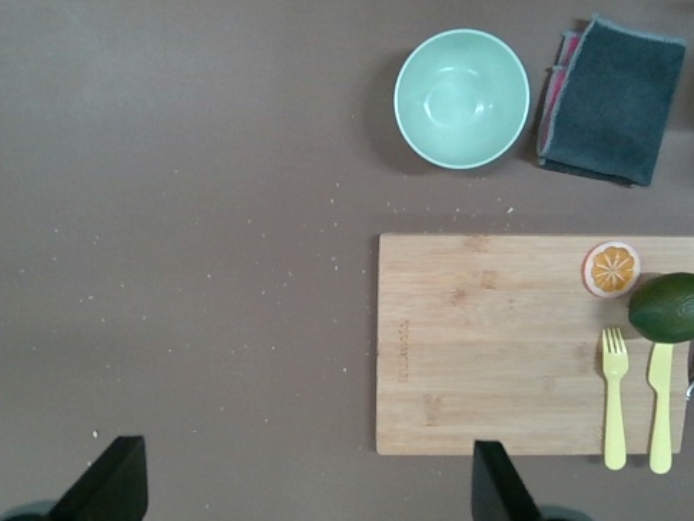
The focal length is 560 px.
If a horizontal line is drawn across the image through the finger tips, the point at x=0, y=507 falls below it.
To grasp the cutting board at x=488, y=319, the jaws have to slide right.
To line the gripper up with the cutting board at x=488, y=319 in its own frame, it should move 6.1 inches to the right and 2.2 inches down.
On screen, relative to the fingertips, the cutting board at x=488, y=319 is higher.
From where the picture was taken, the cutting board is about 22.2 inches away.
